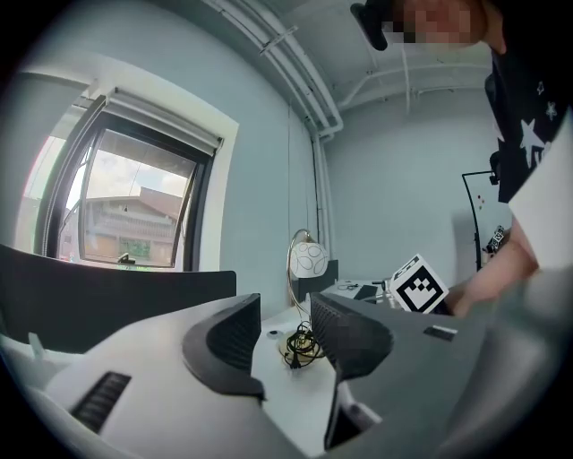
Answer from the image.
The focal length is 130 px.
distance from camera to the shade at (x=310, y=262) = 41 centimeters
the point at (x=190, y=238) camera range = 63 centimeters
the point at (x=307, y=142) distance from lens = 151 centimeters
